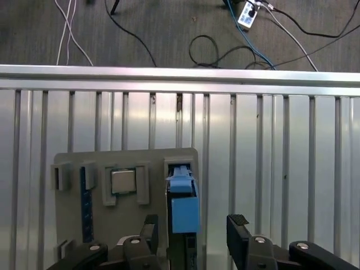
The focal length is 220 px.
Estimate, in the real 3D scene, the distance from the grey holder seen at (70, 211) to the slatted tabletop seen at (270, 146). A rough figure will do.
about 307 mm

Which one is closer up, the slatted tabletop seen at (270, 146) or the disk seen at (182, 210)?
the disk

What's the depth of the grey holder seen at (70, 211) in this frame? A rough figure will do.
about 318 mm

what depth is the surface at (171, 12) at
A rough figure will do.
about 1187 mm

